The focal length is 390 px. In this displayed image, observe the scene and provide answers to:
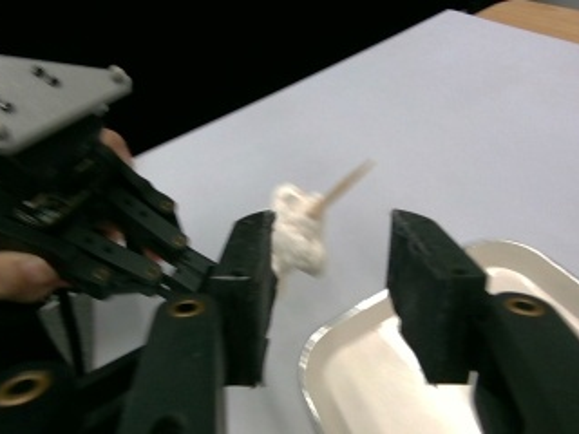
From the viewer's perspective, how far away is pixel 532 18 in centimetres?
46.0

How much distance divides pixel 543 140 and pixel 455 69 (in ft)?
0.484

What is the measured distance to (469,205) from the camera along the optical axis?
27.7 centimetres

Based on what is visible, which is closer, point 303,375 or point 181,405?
point 181,405

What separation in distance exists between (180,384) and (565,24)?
0.553 meters

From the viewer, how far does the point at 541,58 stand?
374 millimetres

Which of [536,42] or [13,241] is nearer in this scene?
[13,241]

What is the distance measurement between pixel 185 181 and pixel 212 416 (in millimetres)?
379

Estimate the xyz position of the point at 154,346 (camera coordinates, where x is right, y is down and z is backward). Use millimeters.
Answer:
(-21, 20, -61)

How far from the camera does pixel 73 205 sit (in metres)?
0.192

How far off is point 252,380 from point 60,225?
15.4cm

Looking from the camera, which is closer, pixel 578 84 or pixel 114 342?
pixel 114 342

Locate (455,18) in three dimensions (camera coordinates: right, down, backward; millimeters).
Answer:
(211, -253, -493)

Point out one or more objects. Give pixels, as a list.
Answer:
- skewer [342, 188]

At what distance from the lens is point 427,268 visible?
75 mm

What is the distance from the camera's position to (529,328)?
0.199 ft

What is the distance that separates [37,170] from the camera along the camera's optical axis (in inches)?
6.39

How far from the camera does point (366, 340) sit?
22.8 centimetres
